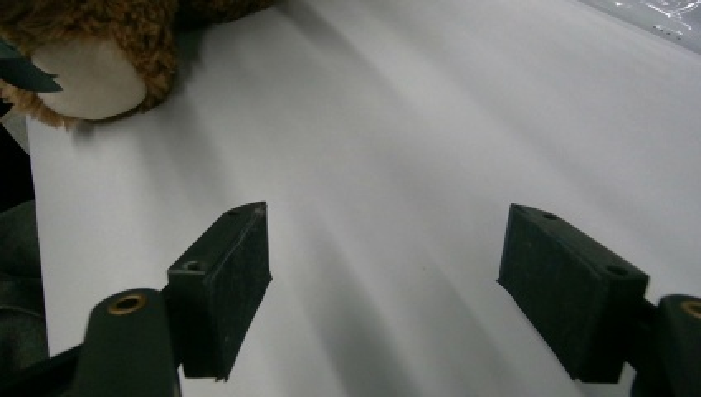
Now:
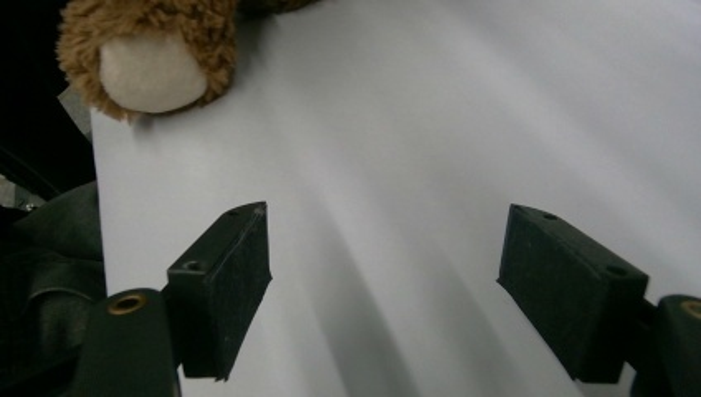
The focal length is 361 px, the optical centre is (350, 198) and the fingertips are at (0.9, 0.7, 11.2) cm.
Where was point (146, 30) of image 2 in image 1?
[78, 36]
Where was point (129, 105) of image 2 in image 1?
[66, 111]
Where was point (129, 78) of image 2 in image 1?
[64, 85]
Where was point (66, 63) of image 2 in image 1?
out of view
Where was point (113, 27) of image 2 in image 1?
[42, 33]
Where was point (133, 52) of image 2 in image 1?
[65, 58]
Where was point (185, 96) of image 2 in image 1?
[125, 102]
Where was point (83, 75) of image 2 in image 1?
[13, 82]
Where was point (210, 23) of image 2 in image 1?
[145, 30]
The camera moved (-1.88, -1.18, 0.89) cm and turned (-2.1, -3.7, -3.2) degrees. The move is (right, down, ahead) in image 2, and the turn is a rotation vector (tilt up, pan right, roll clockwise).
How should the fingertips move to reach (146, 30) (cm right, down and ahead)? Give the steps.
In image 1: (78, 36)
Lens distortion: small
Corrected for the turn = (78, 36) rotated by (2.1, 3.7, 3.2) degrees = (118, 13)
Shift in x = 118 - 146 = -28 px
Pixels from centre = 118 - 350 = -232 px
Depth = (focal length * move right - pixels from centre * move ahead) / shift = (361 * (-1.88) - (-232) * 0.89) / (-28) = (-678.68 - (-206.48)) / (-28) = -472.2 / (-28) = 16.9 cm
Right of the camera = (x - centre x) * depth / focal length = (146 - 350) * 16.9 / 361 = -9.6 cm
Down from the camera = (y - centre y) * depth / focal length = (30 - 198) * 16.9 / 361 = -7.9 cm
From the fingertips = (right, down, depth) - fingertips = (-9.6, -7.9, 16.9) - (0.9, 0.7, 11.2) = (-10.5, -8.6, 5.7) cm
Would the fingertips close on that exact spot? no
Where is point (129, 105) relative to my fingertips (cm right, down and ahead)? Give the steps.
In image 1: (66, 111)
Lens distortion: small, but the point shifts too little to triangulate reliably
Depth by eye ≈ 18.2 cm
Right of the camera = (x - centre x) * depth / focal length = (129 - 350) * 18.2 / 361 = -11.1 cm
Down from the camera = (y - centre y) * depth / focal length = (105 - 198) * 18.2 / 361 = -4.7 cm
From the fingertips = (right, down, depth) - fingertips = (-11.1, -4.7, 18.2) - (0.9, 0.7, 11.2) = (-12.0, -5.4, 7.0) cm
Would the fingertips close on that exact spot? no
